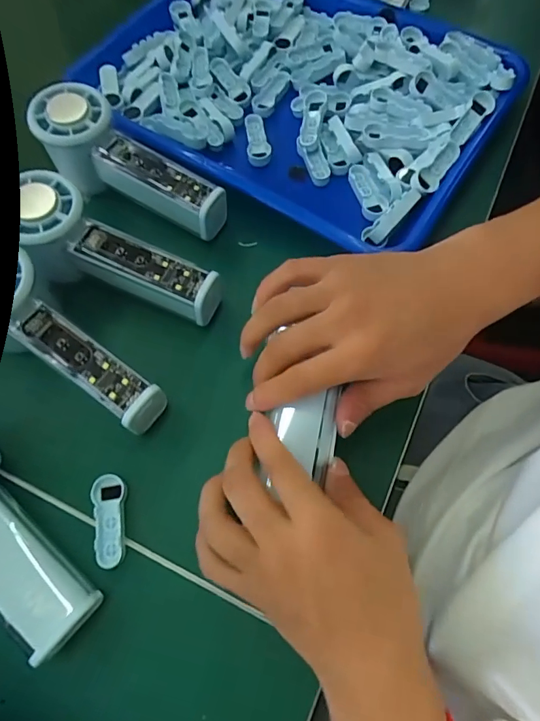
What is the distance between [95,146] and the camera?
0.32 metres

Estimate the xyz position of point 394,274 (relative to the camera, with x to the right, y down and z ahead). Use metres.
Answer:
(0.066, -0.045, 0.239)

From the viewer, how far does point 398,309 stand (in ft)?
0.74

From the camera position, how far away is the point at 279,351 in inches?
9.82

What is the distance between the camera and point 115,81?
1.264 ft

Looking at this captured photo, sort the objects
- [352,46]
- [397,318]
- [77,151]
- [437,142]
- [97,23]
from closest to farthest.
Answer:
[397,318] < [77,151] < [437,142] < [352,46] < [97,23]

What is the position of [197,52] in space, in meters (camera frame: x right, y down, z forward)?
(-0.064, -0.268, 0.394)

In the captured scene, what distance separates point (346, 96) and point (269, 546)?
14.08 inches

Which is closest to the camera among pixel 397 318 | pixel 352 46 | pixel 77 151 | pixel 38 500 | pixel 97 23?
pixel 397 318

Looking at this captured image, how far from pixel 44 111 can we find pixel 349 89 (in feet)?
0.79

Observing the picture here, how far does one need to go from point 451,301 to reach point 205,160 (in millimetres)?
214

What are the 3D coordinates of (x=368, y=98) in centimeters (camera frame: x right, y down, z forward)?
(8.1, -21.6, 37.3)

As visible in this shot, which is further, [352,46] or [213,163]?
[352,46]

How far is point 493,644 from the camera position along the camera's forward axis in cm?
22.0

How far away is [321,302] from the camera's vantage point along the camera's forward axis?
0.24 metres

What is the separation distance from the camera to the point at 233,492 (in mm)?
229

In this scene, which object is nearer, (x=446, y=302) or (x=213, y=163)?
(x=446, y=302)

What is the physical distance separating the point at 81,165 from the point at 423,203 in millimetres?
255

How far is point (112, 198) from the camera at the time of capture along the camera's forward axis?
1.172ft

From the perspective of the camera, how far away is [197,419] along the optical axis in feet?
0.99

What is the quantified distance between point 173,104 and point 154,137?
0.172 ft

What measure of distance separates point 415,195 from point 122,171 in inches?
8.45

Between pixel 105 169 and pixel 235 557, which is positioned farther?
pixel 105 169
